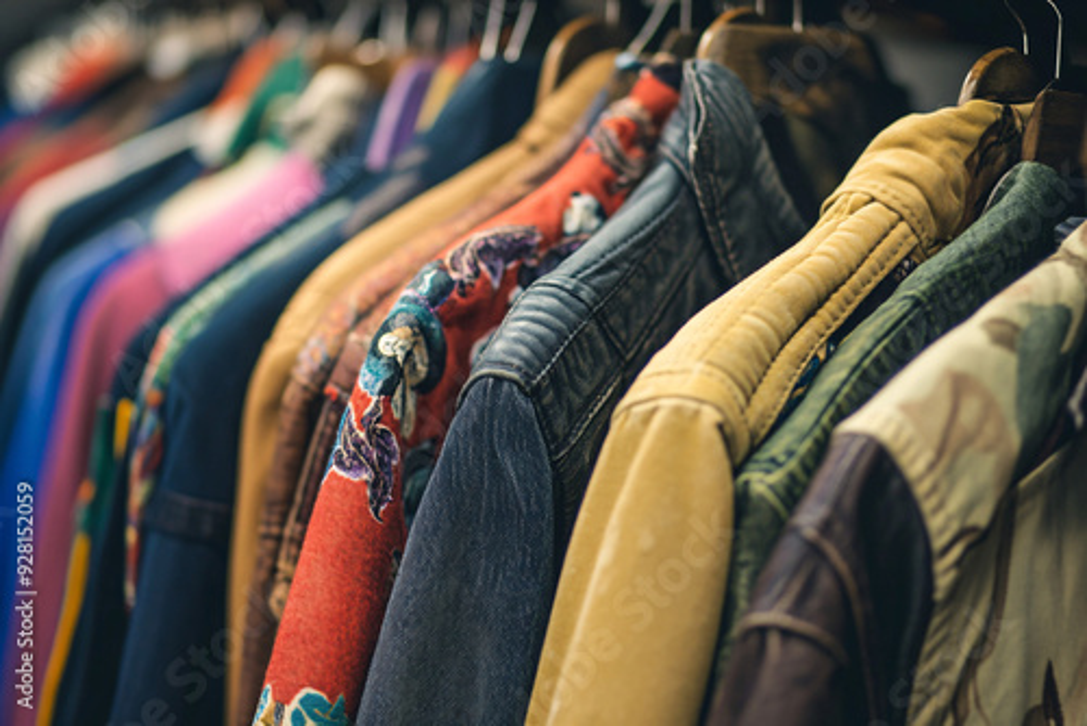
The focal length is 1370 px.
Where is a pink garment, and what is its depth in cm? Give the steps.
Position in the image: (111, 342)
Edges: (20, 716), (290, 155)
Size in the image = √((290 - 20)² + (716 - 155)²) = 623 px
True size ≈ 50.0 cm
Distance from the camera = focal length · true size / size in the image = 1370 · 50.0 / 623 = 110.0 cm
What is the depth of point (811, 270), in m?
0.734
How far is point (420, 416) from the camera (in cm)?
82.6
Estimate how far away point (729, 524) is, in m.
0.676
